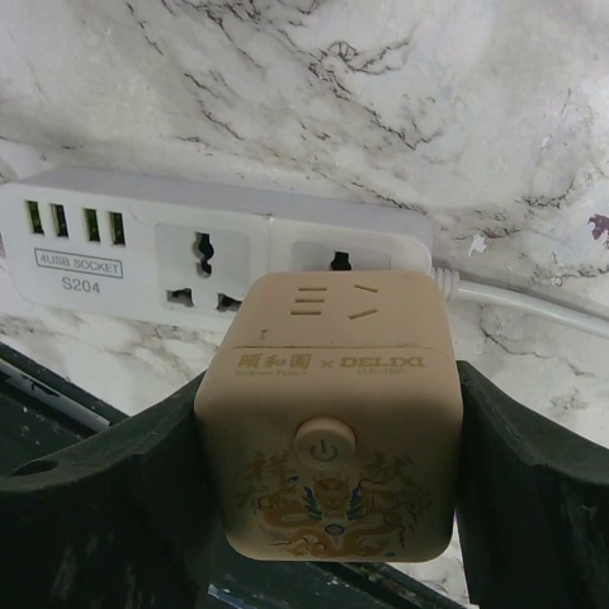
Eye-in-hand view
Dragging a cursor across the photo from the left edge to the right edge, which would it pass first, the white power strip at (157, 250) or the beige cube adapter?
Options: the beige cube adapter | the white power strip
the white power strip
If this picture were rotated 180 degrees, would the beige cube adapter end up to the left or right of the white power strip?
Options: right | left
left
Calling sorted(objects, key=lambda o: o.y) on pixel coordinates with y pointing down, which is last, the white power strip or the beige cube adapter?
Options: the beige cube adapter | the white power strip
the beige cube adapter
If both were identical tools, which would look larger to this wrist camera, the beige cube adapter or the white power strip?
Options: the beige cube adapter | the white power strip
the beige cube adapter
